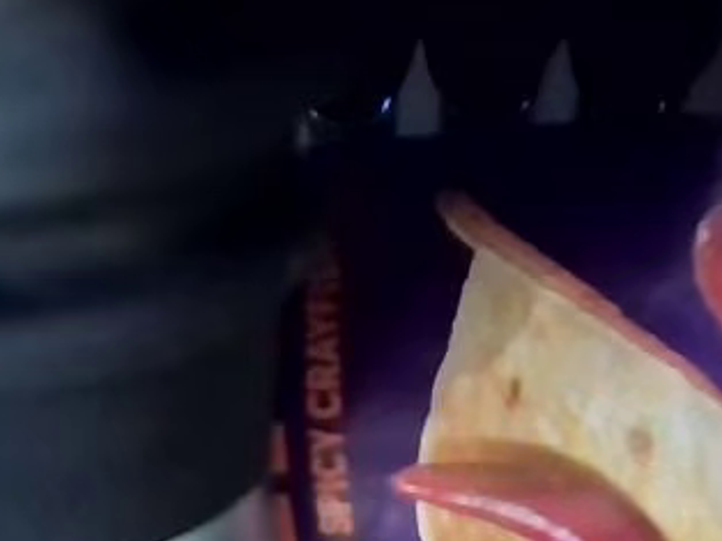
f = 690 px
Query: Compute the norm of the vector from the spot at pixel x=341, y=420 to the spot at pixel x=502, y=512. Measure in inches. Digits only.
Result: 0.8
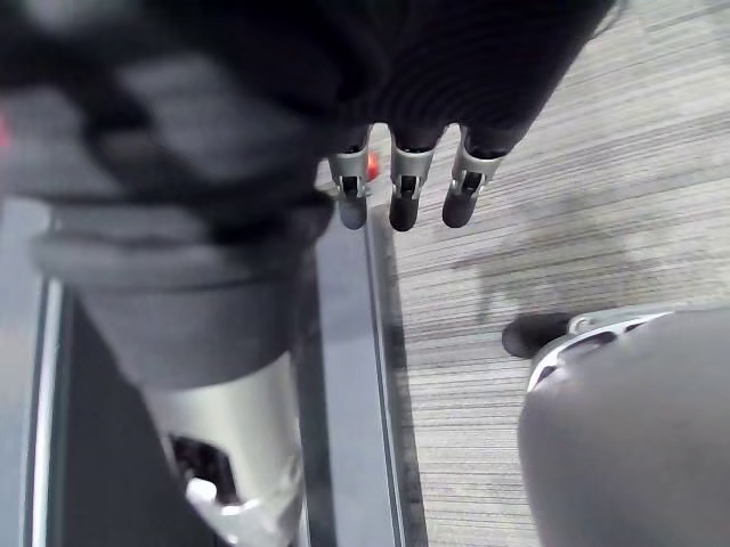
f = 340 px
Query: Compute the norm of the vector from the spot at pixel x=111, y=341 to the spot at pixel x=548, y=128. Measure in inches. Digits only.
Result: 28.4
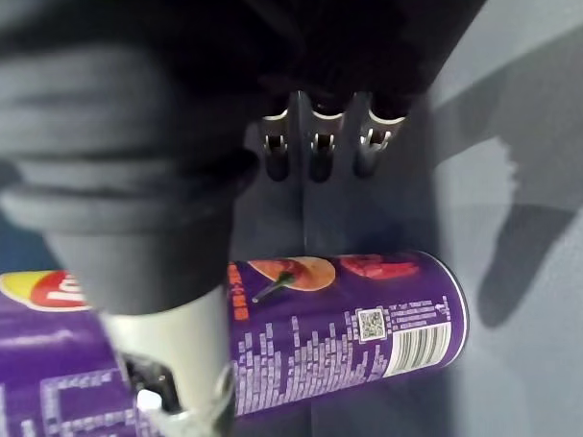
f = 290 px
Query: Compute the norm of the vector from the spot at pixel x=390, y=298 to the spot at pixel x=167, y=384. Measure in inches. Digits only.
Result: 3.9
